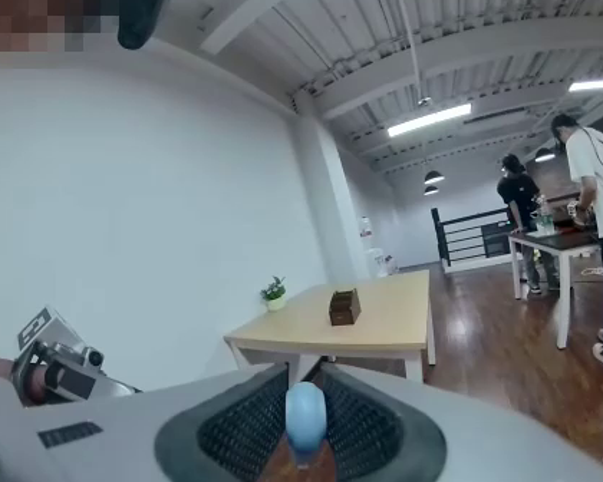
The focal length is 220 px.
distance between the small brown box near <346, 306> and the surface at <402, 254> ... 201.7 inches.
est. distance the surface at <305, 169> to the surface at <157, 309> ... 77.0 inches.
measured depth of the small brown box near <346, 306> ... 34.6 inches.
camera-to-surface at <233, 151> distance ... 58.9 inches.
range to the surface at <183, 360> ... 34.2 inches.
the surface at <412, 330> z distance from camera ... 24.7 inches.
